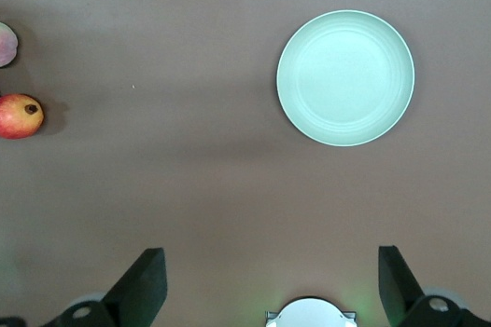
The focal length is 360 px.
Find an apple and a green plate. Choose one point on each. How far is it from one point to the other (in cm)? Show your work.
Apple: pixel (19, 113), depth: about 59.3 cm
Green plate: pixel (346, 68), depth: about 60.4 cm
Difference in the image plane: about 54.9 cm
Depth difference = 60.4 - 59.3 = 1.1 cm
Straight-line distance = sqrt(difference in the image plane^2 + depth difference^2) = sqrt(54.9^2 + 1.1^2) = 54.9 cm
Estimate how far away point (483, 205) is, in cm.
66.3
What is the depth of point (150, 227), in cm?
70.3
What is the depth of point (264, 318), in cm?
74.8
